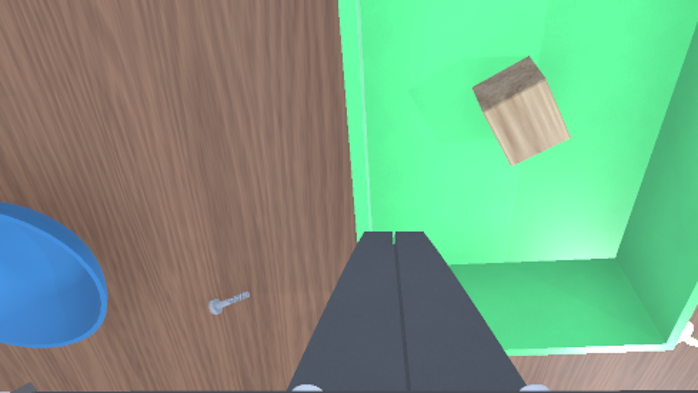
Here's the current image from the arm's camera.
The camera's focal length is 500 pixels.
Q: In the left-right direction, how far is the bowl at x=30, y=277 from the fingers, in centimeters?
A: Left 20.9 centimeters
Q: Is the closest approach of the TCP's axis to the block within 3 centimeters? Yes or no?
A: No
Q: Moving forward 6 centimeters along where it's aimed, does the hand stay short of the bolt? Yes or no?
A: Yes
Q: Need the left-right offset of the bin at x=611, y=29 wrt the fingertips. Answer in centimeters.
A: Right 10.0 centimeters
Q: Give the lateral move that would center the gripper on the point at x=27, y=240. Answer in centimeters.
A: Left 19.9 centimeters
